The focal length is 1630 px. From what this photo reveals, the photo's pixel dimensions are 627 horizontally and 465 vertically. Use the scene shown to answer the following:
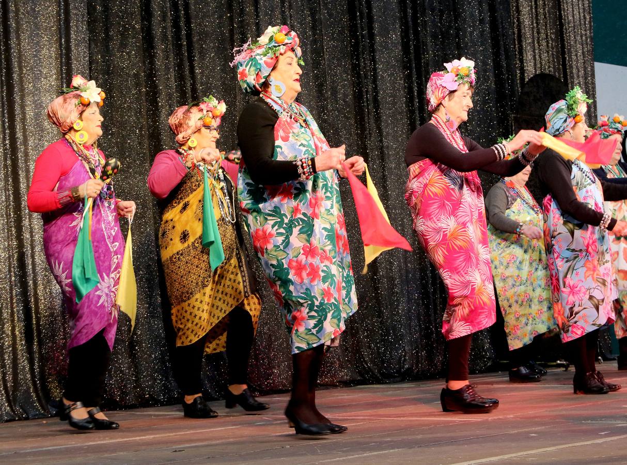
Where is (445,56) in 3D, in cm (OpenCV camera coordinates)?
(105, -140, 1294)

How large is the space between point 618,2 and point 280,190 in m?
10.4

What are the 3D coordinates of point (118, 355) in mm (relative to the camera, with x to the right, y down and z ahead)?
(-1088, 686, 9055)

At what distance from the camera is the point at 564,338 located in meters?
7.89

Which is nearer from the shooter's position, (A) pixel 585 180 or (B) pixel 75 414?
(B) pixel 75 414

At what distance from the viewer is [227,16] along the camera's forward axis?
10336 millimetres

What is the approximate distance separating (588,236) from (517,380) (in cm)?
248

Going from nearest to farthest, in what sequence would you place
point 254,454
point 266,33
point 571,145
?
1. point 254,454
2. point 266,33
3. point 571,145

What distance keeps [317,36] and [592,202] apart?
3785mm

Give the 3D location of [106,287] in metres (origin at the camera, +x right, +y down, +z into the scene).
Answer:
(-0.90, 0.24, 7.09)

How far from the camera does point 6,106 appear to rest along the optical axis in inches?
340

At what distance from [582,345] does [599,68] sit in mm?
7594

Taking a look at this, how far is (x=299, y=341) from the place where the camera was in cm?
541

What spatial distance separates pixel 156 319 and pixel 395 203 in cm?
308

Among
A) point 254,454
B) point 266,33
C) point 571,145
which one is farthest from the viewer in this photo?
point 571,145

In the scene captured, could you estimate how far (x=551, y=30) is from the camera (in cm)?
1441

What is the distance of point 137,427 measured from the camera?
6930 mm

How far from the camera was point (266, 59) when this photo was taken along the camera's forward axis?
5793 mm

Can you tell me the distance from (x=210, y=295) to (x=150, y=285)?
1710 millimetres

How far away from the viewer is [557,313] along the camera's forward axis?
8.05 meters

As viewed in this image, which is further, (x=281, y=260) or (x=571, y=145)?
(x=571, y=145)

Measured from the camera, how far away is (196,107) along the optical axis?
26.9 ft

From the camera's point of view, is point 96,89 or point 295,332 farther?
point 96,89
